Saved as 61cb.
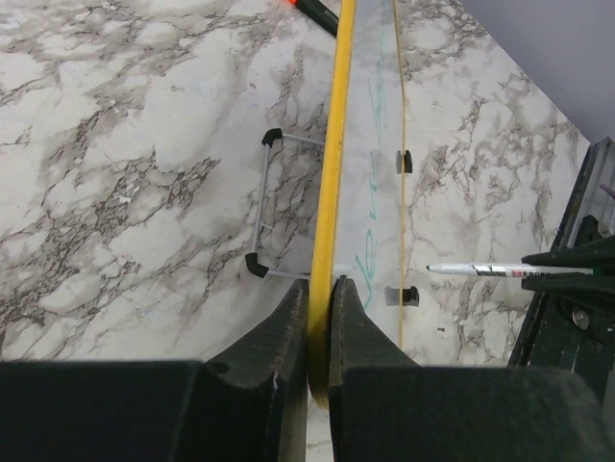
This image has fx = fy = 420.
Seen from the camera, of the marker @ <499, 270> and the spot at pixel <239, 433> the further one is the marker @ <499, 270>.
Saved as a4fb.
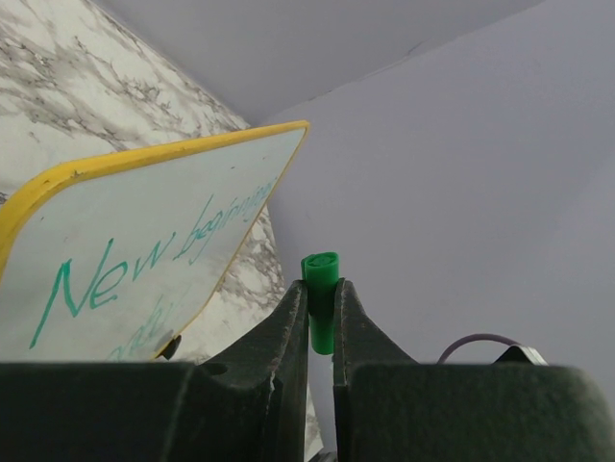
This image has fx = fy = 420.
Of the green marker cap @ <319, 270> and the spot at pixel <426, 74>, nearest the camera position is the green marker cap @ <319, 270>.
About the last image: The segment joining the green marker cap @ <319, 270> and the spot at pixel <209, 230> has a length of 22 centimetres.
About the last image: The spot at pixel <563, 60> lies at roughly 77 centimetres from the camera.
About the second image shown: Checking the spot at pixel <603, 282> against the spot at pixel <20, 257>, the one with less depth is the spot at pixel <20, 257>.
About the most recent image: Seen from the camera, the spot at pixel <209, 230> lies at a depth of 34 centimetres.
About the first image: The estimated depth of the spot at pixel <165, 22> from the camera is 44 centimetres.
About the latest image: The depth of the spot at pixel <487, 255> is 77 centimetres.
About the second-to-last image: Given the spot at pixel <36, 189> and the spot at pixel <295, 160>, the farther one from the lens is the spot at pixel <295, 160>.
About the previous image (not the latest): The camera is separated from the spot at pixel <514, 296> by 49 centimetres.
